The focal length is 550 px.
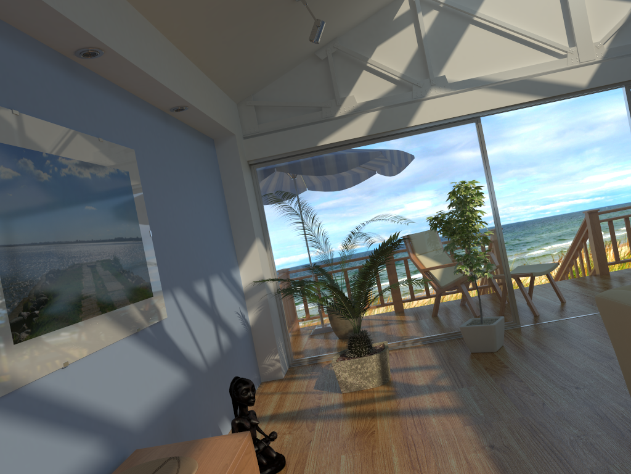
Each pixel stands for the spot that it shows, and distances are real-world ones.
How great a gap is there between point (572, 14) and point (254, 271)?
3645mm

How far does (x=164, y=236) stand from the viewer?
3213 millimetres

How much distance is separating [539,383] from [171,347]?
228 centimetres

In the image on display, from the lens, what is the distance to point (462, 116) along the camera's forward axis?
5.00 m

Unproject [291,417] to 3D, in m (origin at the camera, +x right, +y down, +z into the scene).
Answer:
(-0.17, 1.24, 3.75)

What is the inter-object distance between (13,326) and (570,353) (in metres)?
3.61

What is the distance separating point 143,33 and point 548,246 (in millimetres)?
10198

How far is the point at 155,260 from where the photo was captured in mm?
2993

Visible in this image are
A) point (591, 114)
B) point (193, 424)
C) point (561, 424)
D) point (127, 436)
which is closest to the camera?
point (127, 436)

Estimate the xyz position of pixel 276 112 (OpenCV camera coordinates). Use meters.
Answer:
(-0.37, -1.18, 5.21)

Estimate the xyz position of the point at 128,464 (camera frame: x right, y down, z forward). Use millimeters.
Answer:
(-736, 894, 2151)

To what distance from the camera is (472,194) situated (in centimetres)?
421

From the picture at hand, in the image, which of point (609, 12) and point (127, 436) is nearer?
point (127, 436)

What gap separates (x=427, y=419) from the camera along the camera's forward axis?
3227 millimetres

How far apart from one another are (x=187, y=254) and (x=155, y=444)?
4.30ft

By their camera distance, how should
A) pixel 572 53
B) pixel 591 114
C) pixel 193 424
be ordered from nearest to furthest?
1. pixel 193 424
2. pixel 572 53
3. pixel 591 114

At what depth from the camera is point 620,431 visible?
2615 millimetres

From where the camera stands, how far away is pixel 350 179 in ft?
17.0

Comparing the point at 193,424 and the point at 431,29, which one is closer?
the point at 193,424

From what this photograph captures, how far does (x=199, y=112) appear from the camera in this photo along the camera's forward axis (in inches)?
151

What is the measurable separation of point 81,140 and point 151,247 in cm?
75

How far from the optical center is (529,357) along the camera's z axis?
160 inches

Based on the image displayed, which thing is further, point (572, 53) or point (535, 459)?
point (572, 53)
